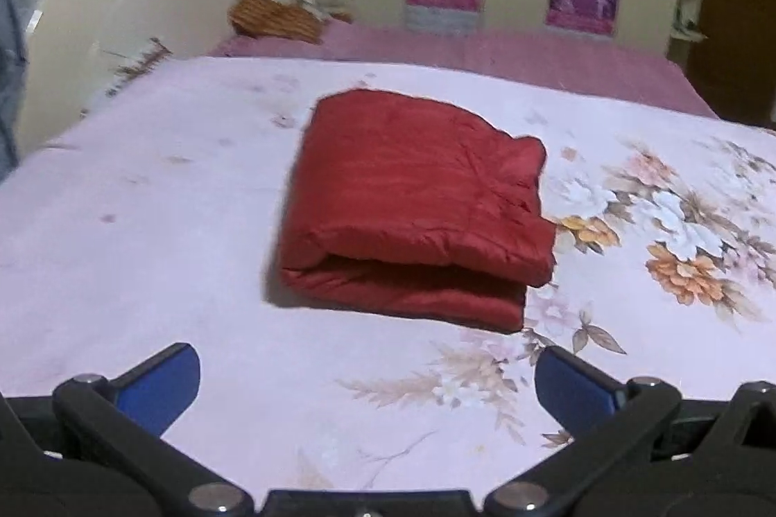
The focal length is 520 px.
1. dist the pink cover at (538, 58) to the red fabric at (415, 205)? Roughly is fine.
It comes to 1683 mm.
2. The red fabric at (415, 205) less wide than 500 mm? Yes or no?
yes
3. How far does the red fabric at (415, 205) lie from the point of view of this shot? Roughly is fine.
Estimated at 414 mm.
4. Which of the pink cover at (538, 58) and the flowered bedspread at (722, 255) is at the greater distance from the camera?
Probably the pink cover.
